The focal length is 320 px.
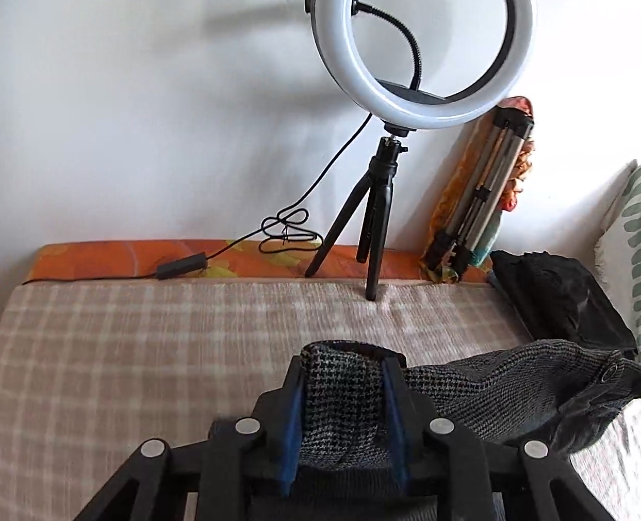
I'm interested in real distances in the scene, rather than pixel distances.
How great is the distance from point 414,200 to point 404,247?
0.09m

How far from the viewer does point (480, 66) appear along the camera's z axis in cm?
33.2

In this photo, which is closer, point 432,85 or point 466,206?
point 432,85

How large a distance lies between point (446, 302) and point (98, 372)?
459 mm

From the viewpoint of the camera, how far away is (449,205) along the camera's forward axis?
461 mm

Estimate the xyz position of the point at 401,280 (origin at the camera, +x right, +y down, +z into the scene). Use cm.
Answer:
(12.1, 2.9, 45.8)

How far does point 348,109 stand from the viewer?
0.36 m

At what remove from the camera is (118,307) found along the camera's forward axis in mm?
305

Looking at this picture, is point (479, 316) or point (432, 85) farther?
point (479, 316)

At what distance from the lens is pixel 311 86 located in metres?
0.33

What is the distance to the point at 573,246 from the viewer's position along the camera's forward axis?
2.127 ft

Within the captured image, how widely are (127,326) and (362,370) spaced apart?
11.51 inches

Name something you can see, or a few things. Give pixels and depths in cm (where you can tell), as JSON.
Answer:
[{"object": "folded tripod", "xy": [488, 184], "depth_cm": 40.4}, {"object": "ring light", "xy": [421, 34]}, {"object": "dark houndstooth pants", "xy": [473, 401], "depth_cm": 11.7}]

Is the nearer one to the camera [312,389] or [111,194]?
[312,389]

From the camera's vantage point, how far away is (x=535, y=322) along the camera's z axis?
0.40 meters

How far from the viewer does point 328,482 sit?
183mm

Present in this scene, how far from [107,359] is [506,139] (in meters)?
0.56

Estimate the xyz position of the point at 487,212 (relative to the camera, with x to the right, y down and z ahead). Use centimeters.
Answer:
(24.3, -7.5, 41.4)
